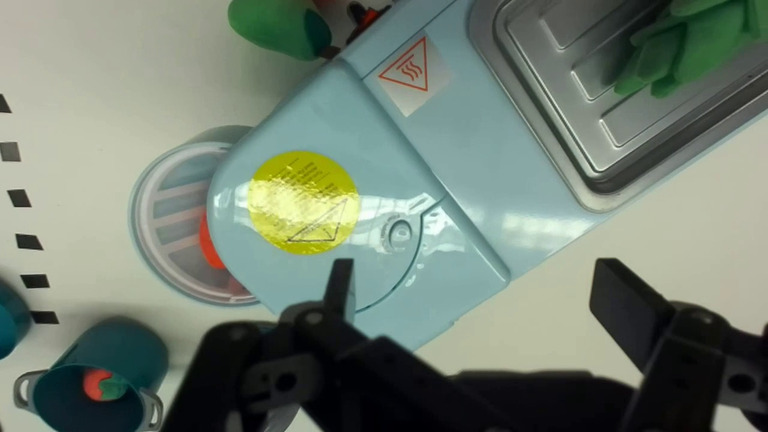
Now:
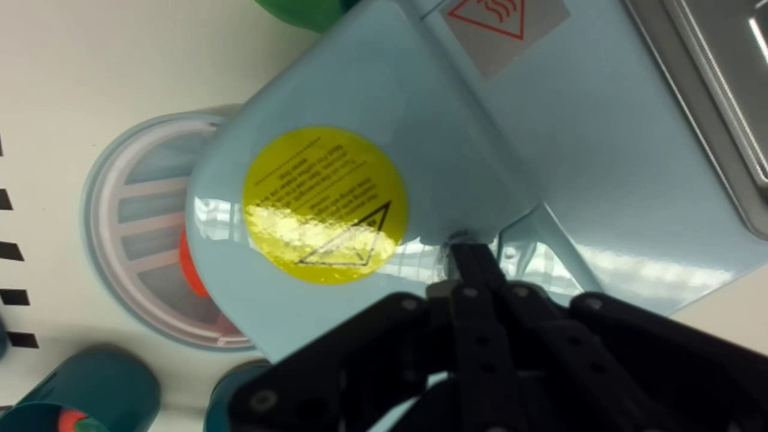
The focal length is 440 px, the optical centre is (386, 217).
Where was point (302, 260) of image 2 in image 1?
[290, 239]
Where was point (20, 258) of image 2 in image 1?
[40, 248]
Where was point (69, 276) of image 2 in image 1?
[84, 261]
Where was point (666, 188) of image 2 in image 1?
[527, 182]
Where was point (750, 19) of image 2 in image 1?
[571, 71]
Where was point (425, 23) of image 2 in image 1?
[363, 82]
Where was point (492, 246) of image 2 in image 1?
[416, 224]
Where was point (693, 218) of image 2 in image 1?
[546, 200]
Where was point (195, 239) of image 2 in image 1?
[215, 228]
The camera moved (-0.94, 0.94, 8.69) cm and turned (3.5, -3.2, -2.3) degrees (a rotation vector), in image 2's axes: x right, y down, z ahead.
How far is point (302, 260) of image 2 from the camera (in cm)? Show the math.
Match in image 1: (290, 239)
Lens distortion: small
With the camera's turn undone = (290, 239) rotated by (-3.5, 3.2, 2.3) degrees = (314, 262)
Shift in x = 314 - 302 = 12 px
Pixels from centre = 314 - 386 = -72 px
Depth = (focal length × move right - pixels from centre × move ahead) / shift = (440 × (-0.94) - (-72) × 8.69) / 12 = (-413.6 - (-625.68)) / 12 = 212.08 / 12 = 17.7 cm
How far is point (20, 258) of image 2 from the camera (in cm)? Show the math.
Match in image 1: (40, 248)
Lens distortion: small
With the camera's turn undone = (40, 248) rotated by (-3.5, 3.2, 2.3) degrees = (75, 260)
Shift in x = 75 - 20 = 55 px
Pixels from centre = 75 - 386 = -311 px
Depth = (focal length × move right - pixels from centre × move ahead) / shift = (440 × (-0.94) - (-311) × 8.69) / 55 = (-413.6 - (-2702.59)) / 55 = 2288.99 / 55 = 41.6 cm
